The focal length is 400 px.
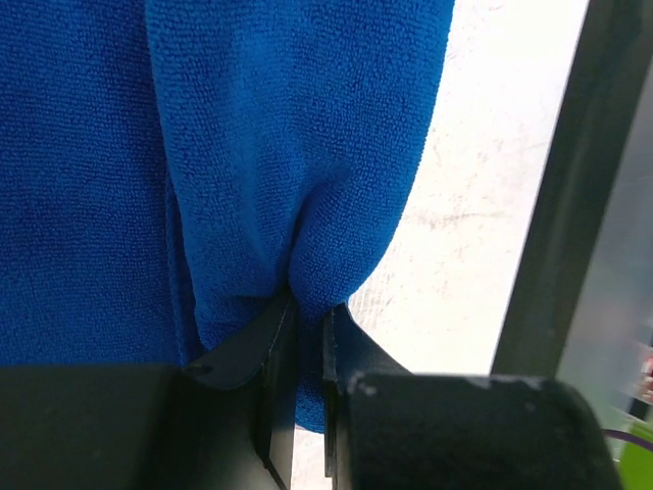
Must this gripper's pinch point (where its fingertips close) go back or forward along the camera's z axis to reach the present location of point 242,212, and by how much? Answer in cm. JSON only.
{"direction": "back", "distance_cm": 3.7}

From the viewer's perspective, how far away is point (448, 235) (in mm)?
220

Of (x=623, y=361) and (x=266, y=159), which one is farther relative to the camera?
(x=623, y=361)

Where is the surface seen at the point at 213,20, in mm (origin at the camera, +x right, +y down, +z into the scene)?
(-26, -54, 94)

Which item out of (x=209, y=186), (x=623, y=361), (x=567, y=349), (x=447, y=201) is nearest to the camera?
(x=209, y=186)

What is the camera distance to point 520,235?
271mm

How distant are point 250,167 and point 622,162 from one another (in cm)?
37.6

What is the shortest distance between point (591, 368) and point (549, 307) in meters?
0.195

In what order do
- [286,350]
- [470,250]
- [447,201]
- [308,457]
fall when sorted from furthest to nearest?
[470,250], [447,201], [286,350], [308,457]

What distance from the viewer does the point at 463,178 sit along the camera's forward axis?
21.5 cm

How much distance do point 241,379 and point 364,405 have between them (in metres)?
0.042

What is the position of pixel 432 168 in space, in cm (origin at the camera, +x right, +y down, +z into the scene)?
(5.3, -4.0, 19.7)

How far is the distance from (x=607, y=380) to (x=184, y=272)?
1.975ft

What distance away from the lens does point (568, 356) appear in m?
0.401

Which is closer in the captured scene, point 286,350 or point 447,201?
point 286,350

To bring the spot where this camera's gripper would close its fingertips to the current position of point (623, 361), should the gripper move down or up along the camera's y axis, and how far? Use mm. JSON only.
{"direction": "down", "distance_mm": 139}

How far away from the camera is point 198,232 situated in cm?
11.2

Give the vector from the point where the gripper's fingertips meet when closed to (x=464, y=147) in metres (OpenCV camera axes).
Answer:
(0.078, -0.070, 0.059)

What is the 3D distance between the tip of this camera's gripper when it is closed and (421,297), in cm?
9.2

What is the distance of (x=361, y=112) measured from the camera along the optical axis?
0.110 meters

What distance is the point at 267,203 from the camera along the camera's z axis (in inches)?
4.59

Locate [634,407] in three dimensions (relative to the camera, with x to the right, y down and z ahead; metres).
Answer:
(0.507, 0.259, 0.650)

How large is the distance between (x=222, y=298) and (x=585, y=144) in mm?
299

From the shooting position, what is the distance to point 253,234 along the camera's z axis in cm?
11.6

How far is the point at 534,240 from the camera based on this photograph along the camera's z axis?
0.285 m

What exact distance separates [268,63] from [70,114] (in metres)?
0.052
